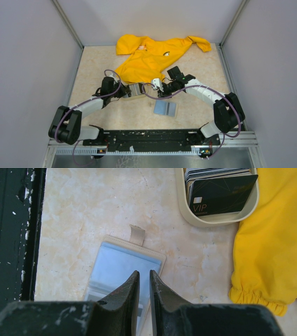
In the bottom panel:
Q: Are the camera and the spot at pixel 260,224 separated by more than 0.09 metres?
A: Yes
